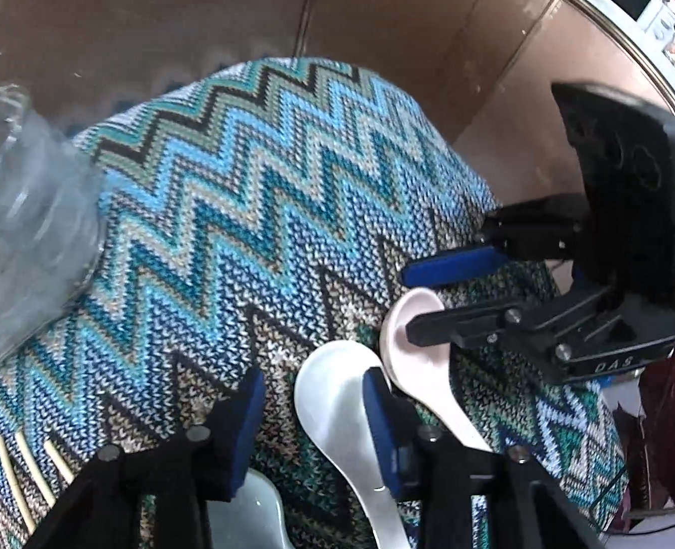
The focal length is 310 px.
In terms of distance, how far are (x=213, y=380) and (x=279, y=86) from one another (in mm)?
205

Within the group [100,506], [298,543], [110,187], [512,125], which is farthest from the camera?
[512,125]

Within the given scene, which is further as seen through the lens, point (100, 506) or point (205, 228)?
point (205, 228)

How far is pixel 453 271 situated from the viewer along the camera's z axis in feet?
0.517

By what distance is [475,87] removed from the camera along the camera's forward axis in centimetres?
54.5

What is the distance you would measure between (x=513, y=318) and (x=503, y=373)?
0.084 meters

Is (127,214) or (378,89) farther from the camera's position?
(378,89)

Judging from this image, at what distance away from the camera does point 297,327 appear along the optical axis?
0.141 metres

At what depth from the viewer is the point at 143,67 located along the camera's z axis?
6.23 inches

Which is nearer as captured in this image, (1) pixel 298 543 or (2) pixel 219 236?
(1) pixel 298 543

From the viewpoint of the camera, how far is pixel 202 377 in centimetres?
12.0

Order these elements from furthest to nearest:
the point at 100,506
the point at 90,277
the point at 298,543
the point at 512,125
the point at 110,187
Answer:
the point at 512,125 → the point at 110,187 → the point at 90,277 → the point at 298,543 → the point at 100,506

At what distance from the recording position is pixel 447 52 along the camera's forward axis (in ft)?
1.248

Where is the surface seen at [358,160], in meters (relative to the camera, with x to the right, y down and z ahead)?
(0.014, -0.072, 0.186)

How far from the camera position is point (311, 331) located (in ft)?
0.466

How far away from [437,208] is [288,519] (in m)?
0.193

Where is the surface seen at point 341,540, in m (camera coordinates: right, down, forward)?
(0.005, 0.122, 0.103)

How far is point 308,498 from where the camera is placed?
11.0 cm

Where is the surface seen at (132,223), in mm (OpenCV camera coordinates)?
(-109, -29, 138)

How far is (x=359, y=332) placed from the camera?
14.8 centimetres

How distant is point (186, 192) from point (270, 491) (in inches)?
6.07

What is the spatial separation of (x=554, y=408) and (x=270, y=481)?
0.193 m

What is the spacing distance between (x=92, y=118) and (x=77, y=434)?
0.220m
